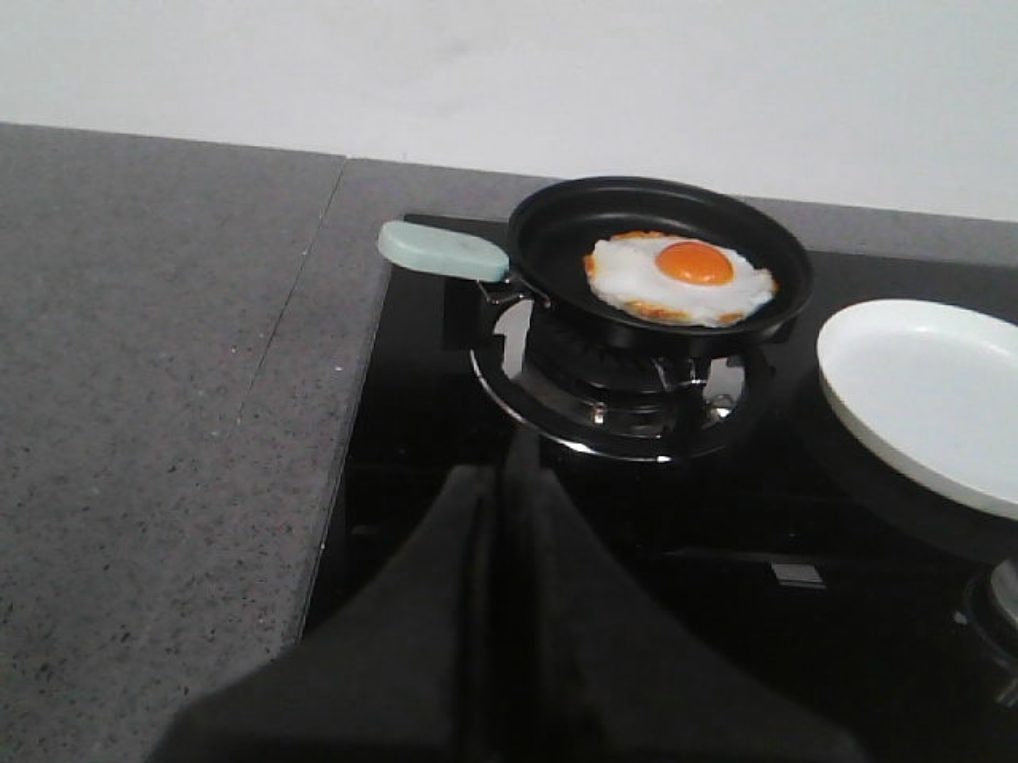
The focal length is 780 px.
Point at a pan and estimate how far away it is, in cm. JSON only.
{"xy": [557, 223], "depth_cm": 46.3}
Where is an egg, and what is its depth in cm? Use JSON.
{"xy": [665, 278], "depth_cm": 42.2}
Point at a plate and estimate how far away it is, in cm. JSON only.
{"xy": [916, 374], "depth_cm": 49.1}
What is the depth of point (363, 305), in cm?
50.7
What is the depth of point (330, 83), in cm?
64.8
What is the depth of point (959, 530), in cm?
39.4
